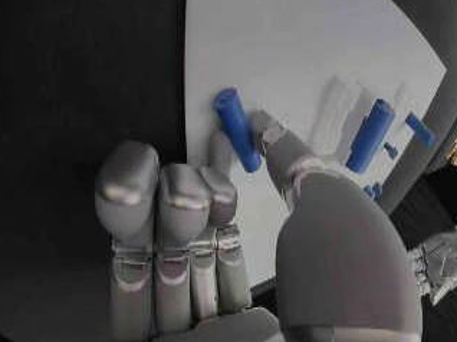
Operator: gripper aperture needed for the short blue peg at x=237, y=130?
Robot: 1.8 centimeters
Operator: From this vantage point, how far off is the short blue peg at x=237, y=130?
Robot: 11.7 centimeters
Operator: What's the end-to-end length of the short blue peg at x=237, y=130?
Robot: 5.2 centimeters
